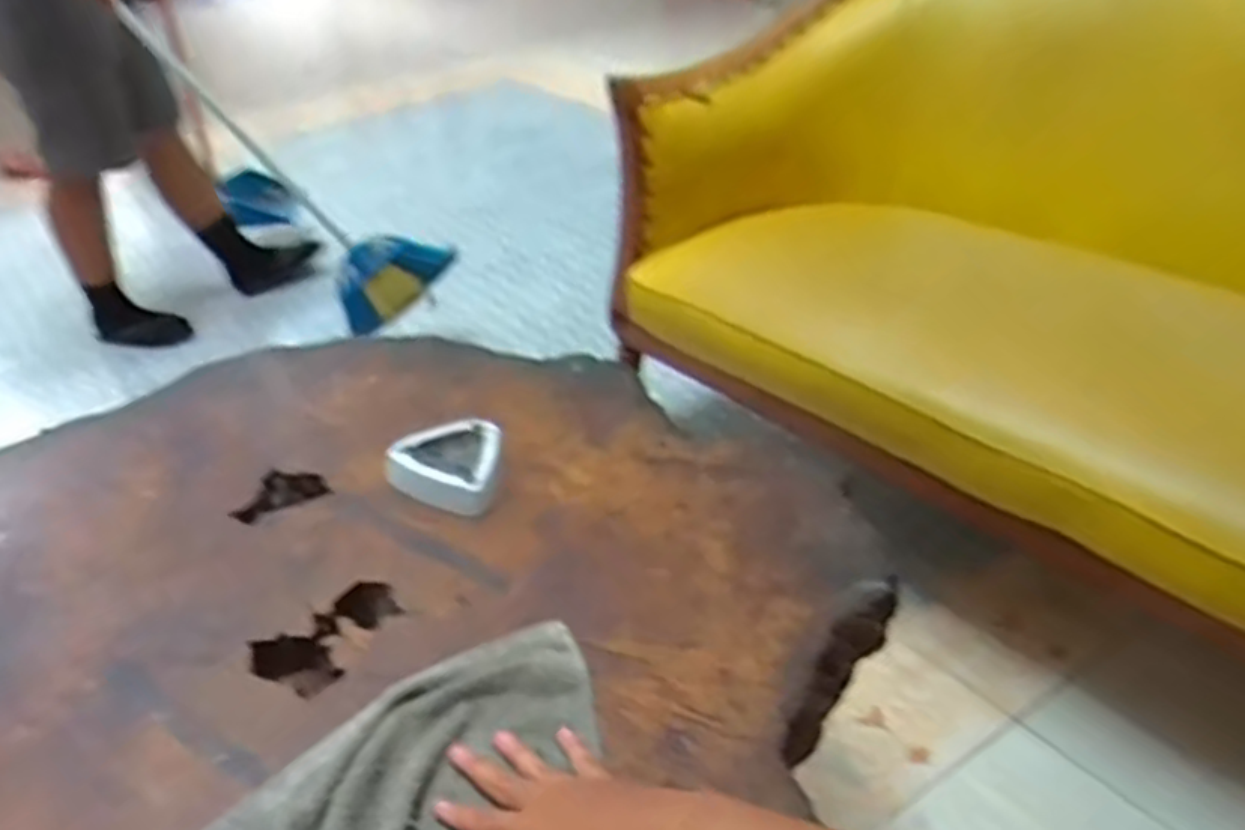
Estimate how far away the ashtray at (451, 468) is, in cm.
92.8
